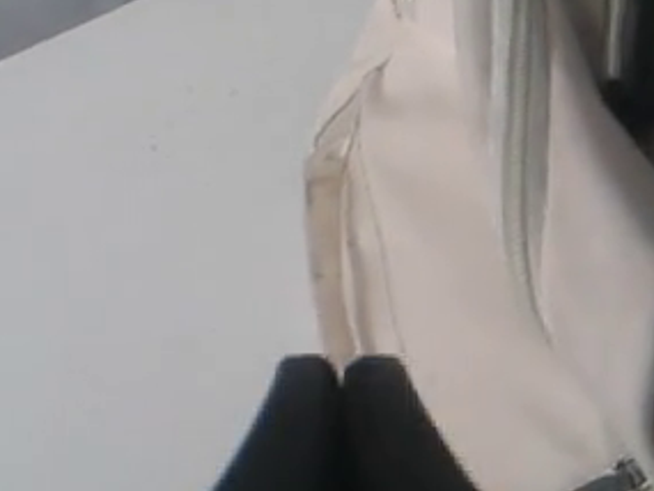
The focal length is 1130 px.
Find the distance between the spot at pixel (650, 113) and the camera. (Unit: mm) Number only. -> 268
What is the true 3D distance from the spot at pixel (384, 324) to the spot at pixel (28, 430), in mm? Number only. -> 175
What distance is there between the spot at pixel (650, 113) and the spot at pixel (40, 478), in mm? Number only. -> 308
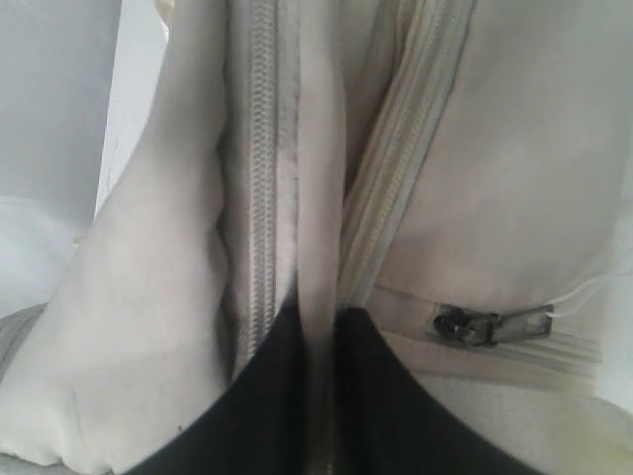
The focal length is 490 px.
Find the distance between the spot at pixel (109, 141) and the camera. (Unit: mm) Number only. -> 599
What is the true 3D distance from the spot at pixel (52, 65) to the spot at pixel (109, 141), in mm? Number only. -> 126
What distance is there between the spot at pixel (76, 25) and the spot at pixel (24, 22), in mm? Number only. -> 63
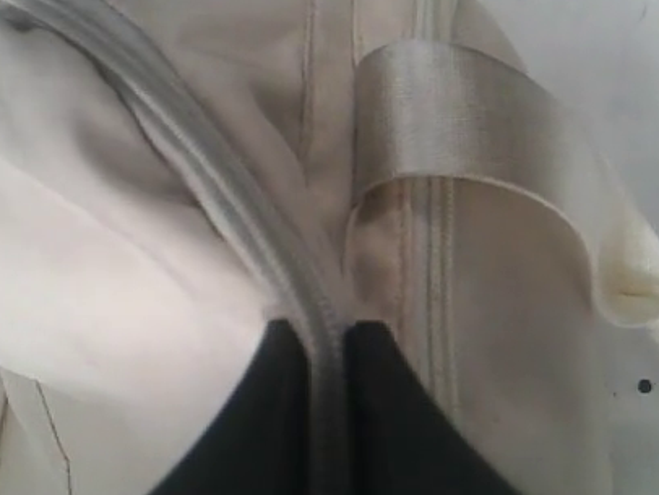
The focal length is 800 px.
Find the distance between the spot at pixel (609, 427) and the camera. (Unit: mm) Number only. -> 263
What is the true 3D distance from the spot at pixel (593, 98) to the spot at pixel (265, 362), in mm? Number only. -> 249
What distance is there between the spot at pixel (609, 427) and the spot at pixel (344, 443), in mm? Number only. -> 194
